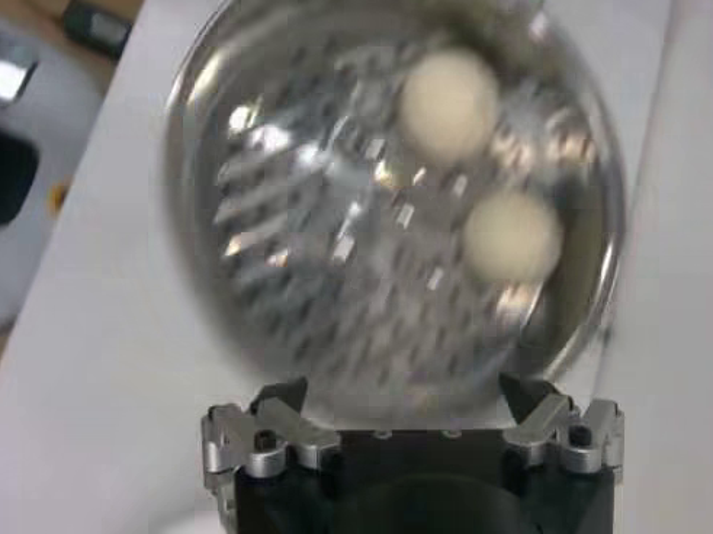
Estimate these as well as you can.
Prompt: Estimate the distance between the camera and the steamer at (x=250, y=247).
Response: 327 millimeters

Prompt: Estimate the distance between the camera and the spot at pixel (x=89, y=383).
Response: 433 millimeters

Prompt: Next, the distance between the spot at pixel (x=636, y=89) and the steamer at (x=250, y=247).
Response: 558 millimeters

Prompt: Estimate the camera's range to the spot at pixel (x=636, y=89).
Response: 600 millimeters

Prompt: The spot at pixel (x=48, y=28) — depth?
Response: 1114 millimeters

